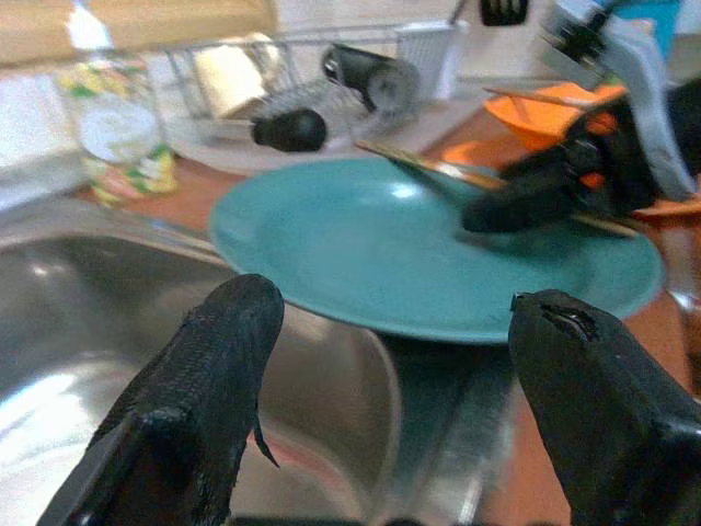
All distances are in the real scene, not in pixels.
The direct distance between the point at (461, 189) and the point at (230, 457) works out to 0.270 meters.
The point at (594, 215) lies at roughly 0.246 meters from the camera.
Looking through the camera, the point at (32, 134) is about 0.428 meters away.
From where the picture was taken, the point at (230, 457) is about 0.073 meters away.
Between the point at (223, 340) and the point at (337, 73), the one that lies farther from the camera is the point at (337, 73).
The point at (337, 73) and the point at (223, 340) sit about 0.610 meters from each other.
The point at (305, 216) has a depth from the camera of 0.292 meters.
The Euclidean distance from the point at (32, 134) to the point at (594, 215) measures 0.498 meters.
